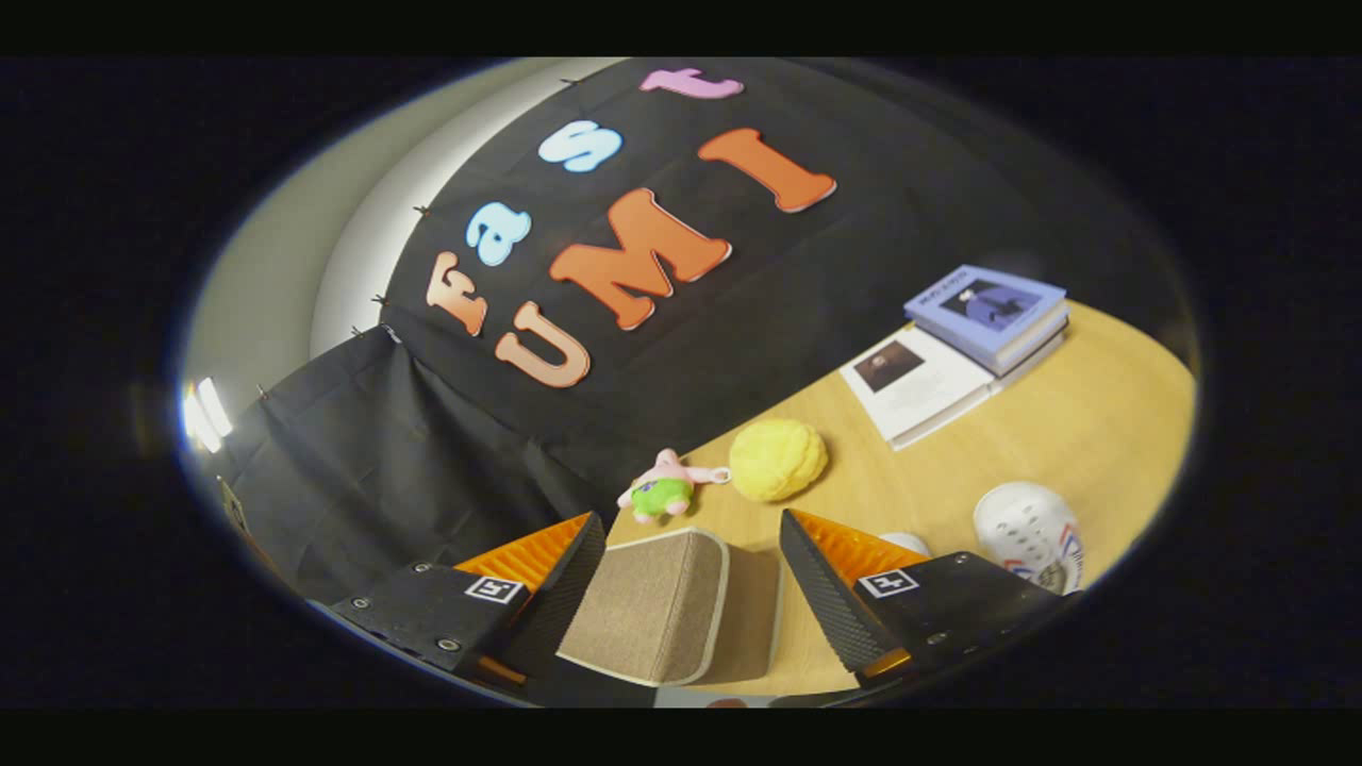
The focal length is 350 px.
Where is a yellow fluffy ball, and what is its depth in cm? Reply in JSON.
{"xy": [778, 455], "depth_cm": 44.5}
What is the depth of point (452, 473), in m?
0.906
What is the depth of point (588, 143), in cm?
53.5
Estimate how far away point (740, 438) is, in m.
0.536
